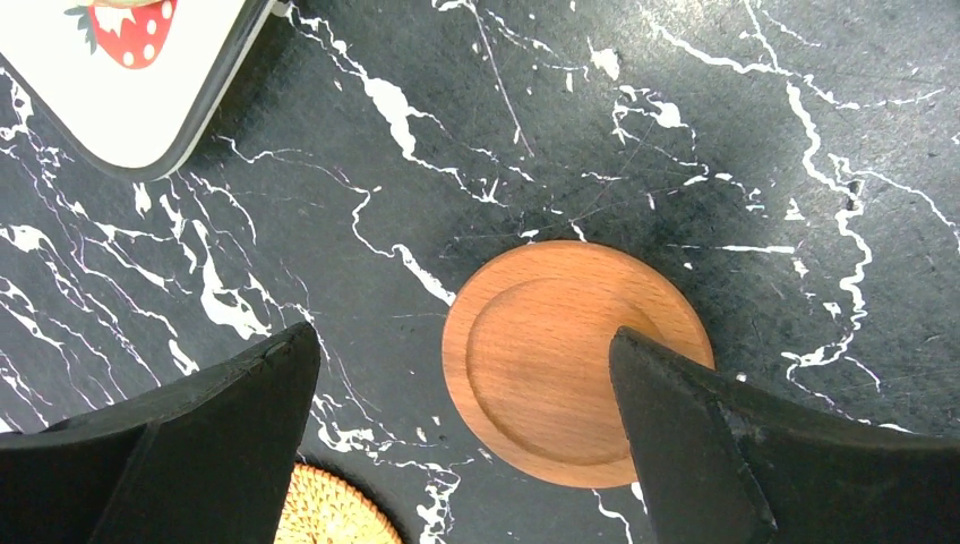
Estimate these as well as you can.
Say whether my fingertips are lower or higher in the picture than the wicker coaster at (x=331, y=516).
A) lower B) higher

B)

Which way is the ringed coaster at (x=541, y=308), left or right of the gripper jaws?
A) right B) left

A)

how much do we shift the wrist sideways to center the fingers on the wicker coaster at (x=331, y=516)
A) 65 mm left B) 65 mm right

A)

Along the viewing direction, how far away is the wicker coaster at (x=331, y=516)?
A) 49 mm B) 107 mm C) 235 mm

C)

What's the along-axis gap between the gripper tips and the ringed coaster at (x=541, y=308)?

11 mm.

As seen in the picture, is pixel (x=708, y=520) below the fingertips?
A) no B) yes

B)

